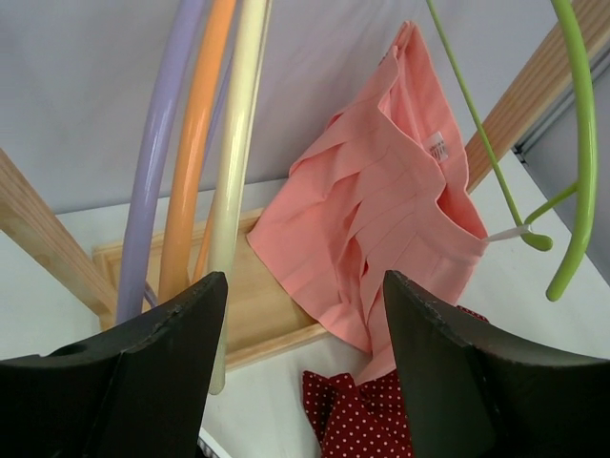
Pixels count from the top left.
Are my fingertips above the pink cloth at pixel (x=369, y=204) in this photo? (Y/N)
N
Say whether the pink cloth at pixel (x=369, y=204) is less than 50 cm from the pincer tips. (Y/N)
Y
